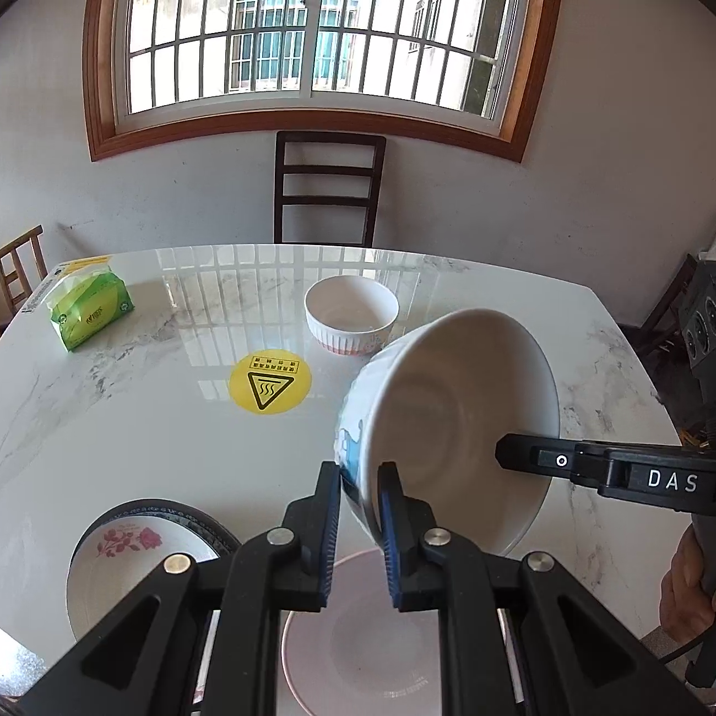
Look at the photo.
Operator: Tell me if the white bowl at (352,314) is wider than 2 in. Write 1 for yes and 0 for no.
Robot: 1
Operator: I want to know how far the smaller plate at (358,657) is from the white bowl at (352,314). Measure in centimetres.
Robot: About 40.1 cm
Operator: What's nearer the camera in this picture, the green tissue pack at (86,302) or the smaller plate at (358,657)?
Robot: The smaller plate
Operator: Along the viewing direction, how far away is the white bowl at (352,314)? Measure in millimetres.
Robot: About 454 mm
